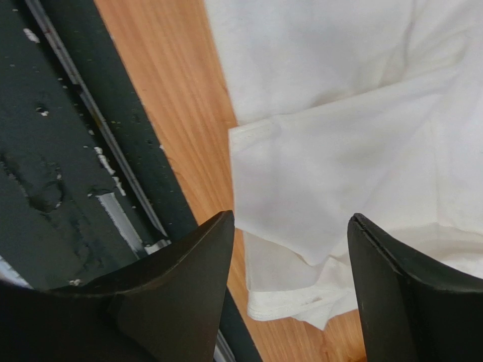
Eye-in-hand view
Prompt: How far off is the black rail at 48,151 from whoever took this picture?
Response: About 8 inches.

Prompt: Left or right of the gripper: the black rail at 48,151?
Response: Left.

